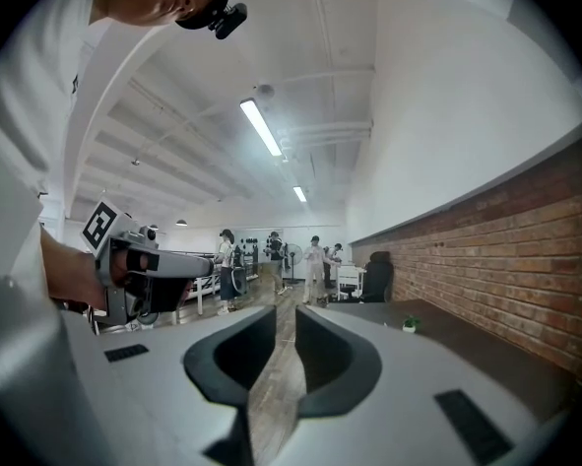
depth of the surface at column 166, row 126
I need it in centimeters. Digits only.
184.3
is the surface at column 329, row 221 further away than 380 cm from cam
yep
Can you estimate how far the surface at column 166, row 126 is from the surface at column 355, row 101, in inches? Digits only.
122.7
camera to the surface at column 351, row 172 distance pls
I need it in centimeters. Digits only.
355.9
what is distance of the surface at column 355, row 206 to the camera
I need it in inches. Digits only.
135.0
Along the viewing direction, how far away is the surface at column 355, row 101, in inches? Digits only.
61.4
